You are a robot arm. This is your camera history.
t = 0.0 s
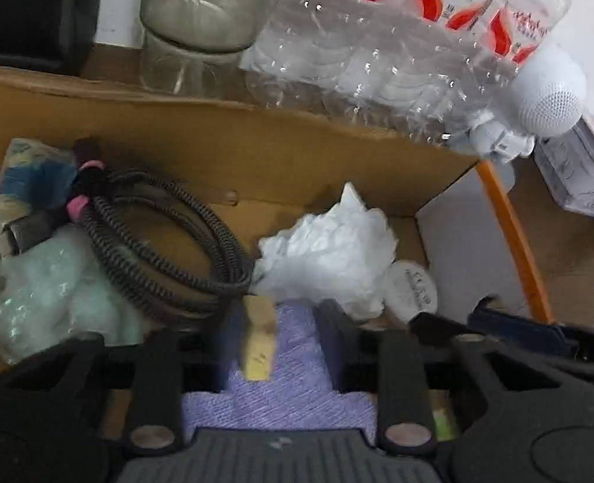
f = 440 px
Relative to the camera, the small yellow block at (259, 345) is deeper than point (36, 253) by 4.9cm.
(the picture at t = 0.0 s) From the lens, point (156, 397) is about 7.1cm away.
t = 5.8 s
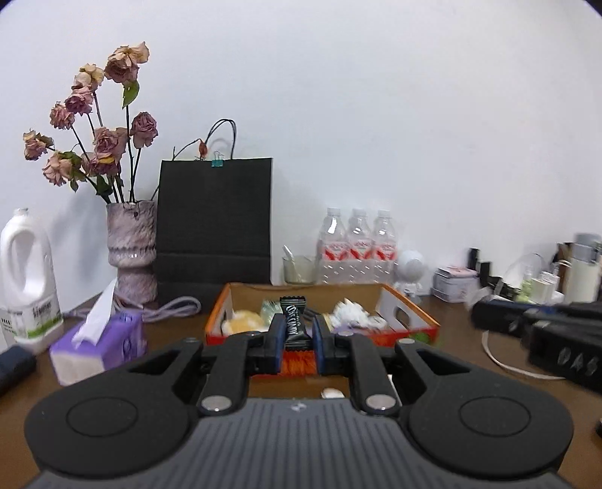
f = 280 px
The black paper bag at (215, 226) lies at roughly 55.7cm from the camera.
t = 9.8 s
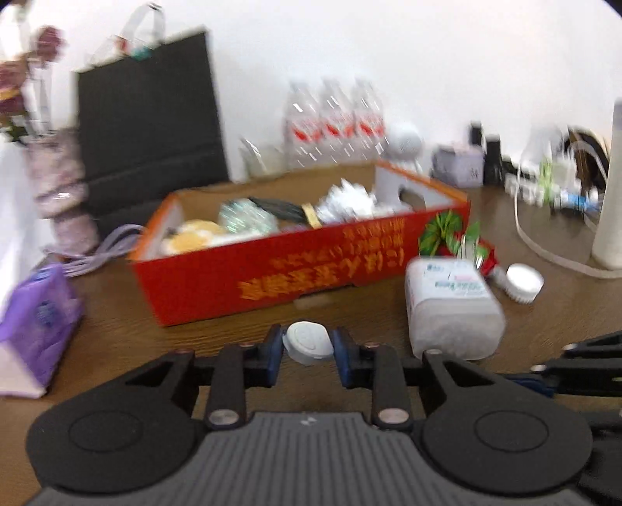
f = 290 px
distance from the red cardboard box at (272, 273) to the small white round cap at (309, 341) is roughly 11.7cm
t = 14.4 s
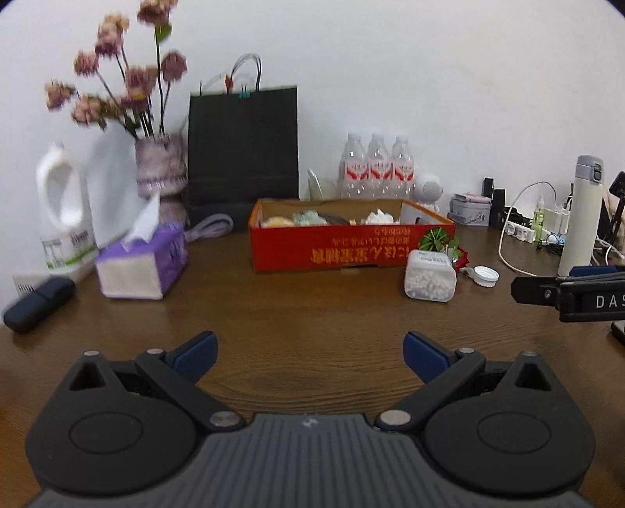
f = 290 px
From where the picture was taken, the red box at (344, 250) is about 42.7cm away.
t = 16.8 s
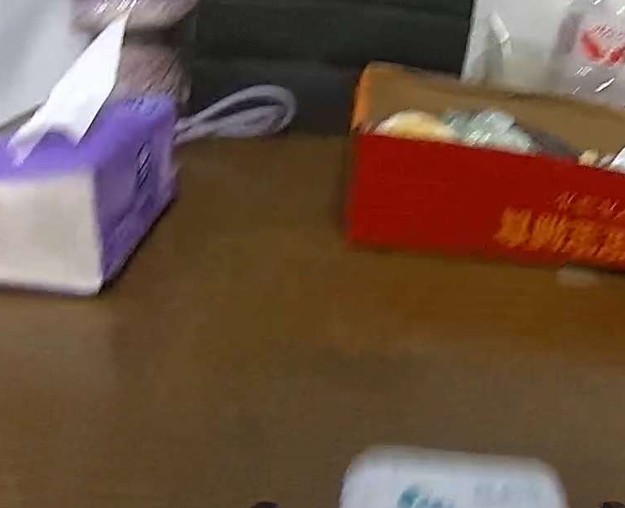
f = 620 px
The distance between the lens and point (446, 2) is 51.4cm.
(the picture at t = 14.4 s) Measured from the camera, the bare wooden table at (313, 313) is 32.7cm away.
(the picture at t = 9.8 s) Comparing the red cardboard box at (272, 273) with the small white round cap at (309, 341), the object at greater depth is the red cardboard box.
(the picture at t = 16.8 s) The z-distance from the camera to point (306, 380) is 24.8cm.
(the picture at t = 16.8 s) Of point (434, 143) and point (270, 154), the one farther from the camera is point (270, 154).
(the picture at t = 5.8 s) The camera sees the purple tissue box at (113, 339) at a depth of 28.5cm.
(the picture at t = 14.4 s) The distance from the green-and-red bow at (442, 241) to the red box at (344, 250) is 16.3cm.
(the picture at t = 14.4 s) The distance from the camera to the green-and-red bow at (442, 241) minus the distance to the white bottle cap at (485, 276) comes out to 6.4cm.
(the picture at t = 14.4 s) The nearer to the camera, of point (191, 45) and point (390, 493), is point (390, 493).
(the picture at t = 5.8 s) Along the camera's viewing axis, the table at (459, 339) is 45.8cm out.
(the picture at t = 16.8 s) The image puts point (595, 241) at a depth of 33.7cm.
